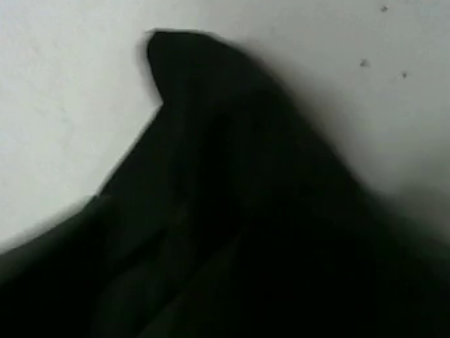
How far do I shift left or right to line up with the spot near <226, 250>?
About 0.5cm left.
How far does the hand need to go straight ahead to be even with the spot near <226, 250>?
1.1cm.
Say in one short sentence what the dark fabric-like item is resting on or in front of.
The dark fabric-like item is against a pale, plain surface.
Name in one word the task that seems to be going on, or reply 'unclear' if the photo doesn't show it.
Unclear
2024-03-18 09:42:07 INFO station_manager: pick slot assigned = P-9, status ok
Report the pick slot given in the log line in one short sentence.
The assigned pick slot is P-9.
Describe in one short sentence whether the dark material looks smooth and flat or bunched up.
The dark material looks bunched up, with folds in it.
